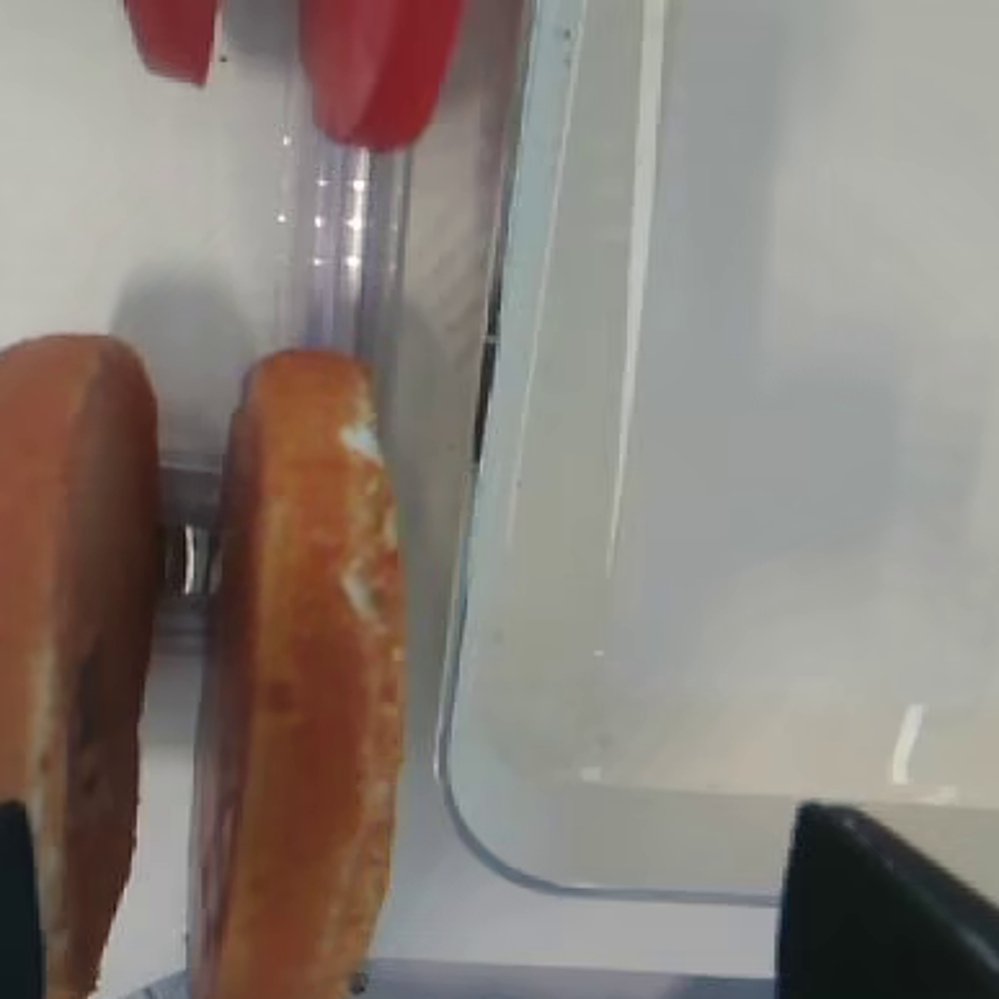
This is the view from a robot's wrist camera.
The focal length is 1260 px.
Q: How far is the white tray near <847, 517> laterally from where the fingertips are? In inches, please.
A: Right: 3.4in.
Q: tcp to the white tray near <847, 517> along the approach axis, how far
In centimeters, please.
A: 12.4cm.
